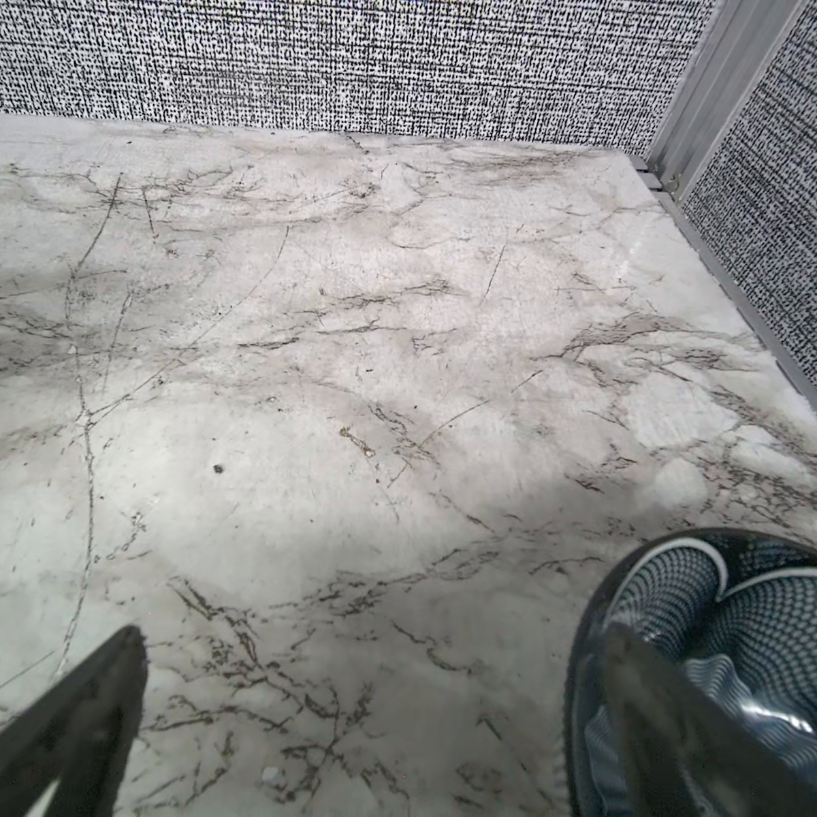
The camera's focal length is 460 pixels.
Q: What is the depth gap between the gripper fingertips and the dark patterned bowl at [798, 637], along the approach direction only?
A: About 1.0in along the axis.
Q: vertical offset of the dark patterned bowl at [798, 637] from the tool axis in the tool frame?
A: You'd move 1.1in down.
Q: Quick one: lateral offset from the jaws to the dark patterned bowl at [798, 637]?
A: Close to 4.7in right.
